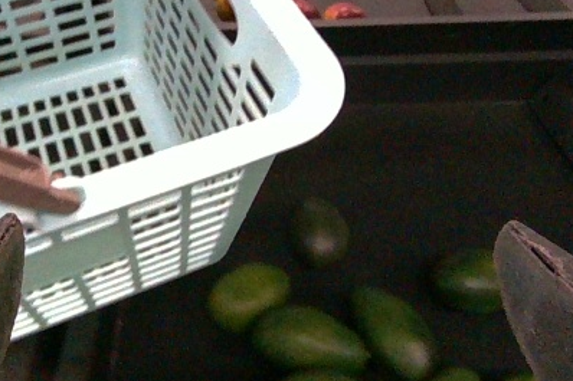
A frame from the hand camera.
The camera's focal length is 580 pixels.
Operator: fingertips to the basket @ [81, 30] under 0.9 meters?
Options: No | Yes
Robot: Yes
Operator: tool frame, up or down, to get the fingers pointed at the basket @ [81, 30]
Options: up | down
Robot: down
